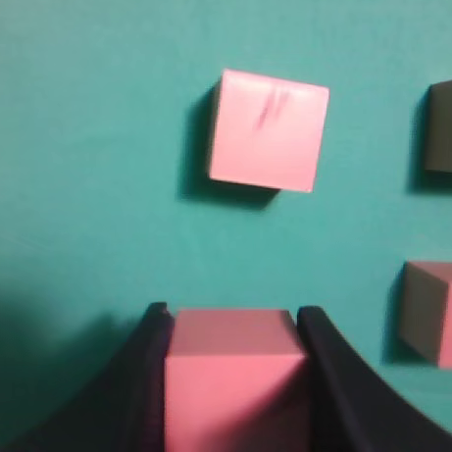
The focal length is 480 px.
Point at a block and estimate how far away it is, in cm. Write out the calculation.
Location: (270, 119)
Edges: (257, 185), (275, 78)
Span in pixels = sqrt((275 - 257)^2 + (185 - 78)^2) = 109 px
Real span: about 2.9 cm
Distance = focal length * real span / span in pixels = 480 * 2.9 / 109 = 12.8 cm
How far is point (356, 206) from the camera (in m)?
0.168
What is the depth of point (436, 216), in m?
0.172
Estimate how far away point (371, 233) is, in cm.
17.1
